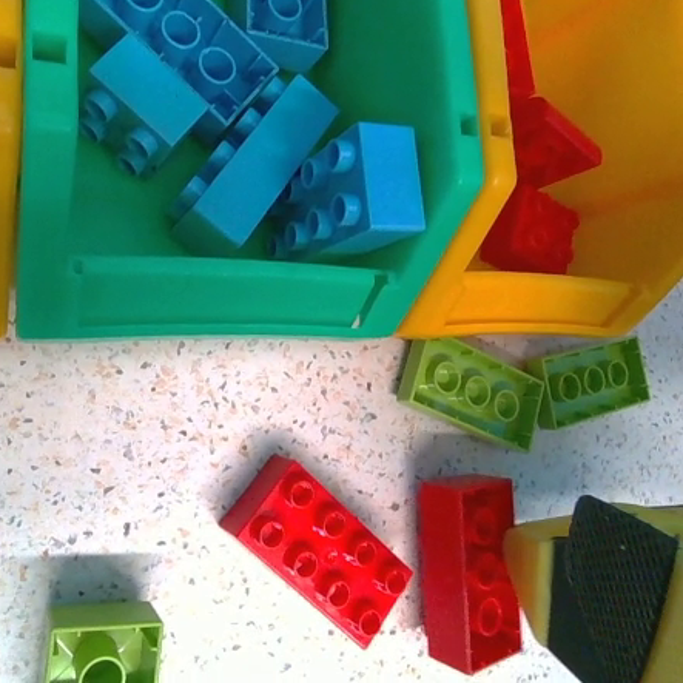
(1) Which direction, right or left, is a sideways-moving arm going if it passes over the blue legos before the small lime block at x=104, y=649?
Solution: left
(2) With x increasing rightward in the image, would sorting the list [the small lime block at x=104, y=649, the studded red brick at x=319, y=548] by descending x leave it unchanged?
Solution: no
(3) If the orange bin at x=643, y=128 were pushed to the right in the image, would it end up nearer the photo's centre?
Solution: no
